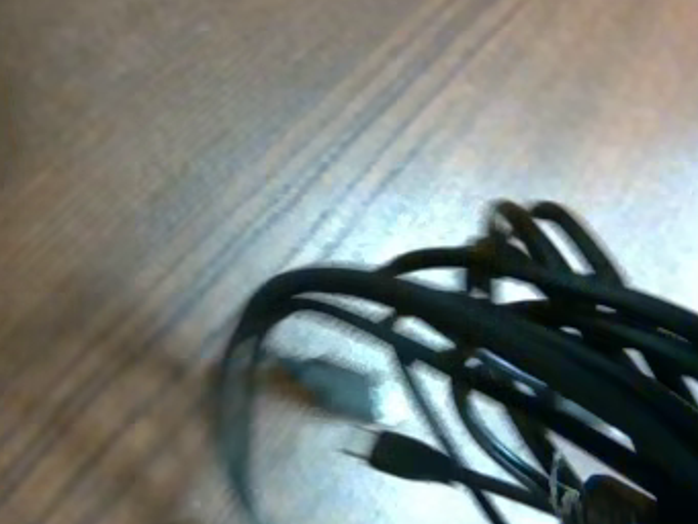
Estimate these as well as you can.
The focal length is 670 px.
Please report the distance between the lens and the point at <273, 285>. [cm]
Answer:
19.1cm
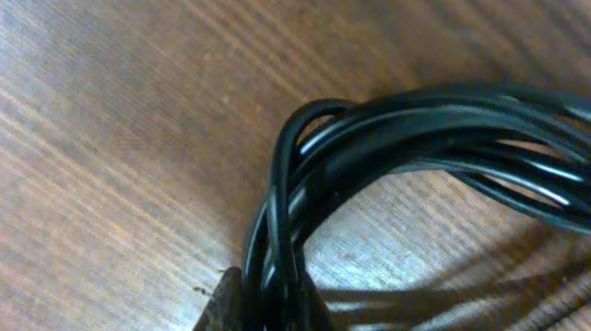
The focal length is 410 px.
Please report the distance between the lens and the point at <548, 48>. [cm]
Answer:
8.9cm
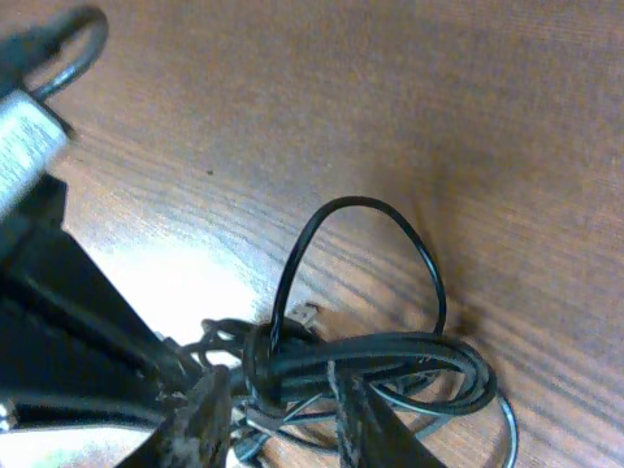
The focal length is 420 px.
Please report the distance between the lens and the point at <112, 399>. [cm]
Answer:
11.2cm
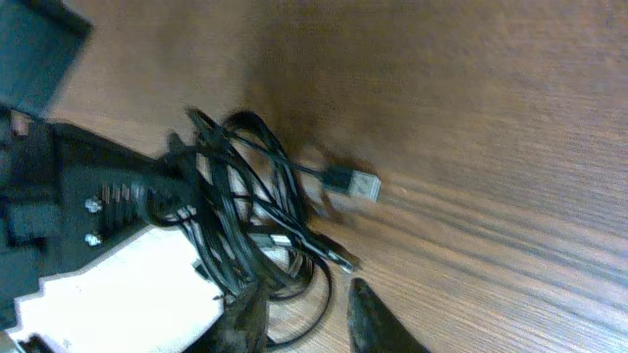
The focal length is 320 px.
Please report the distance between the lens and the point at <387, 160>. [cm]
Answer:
16.5cm
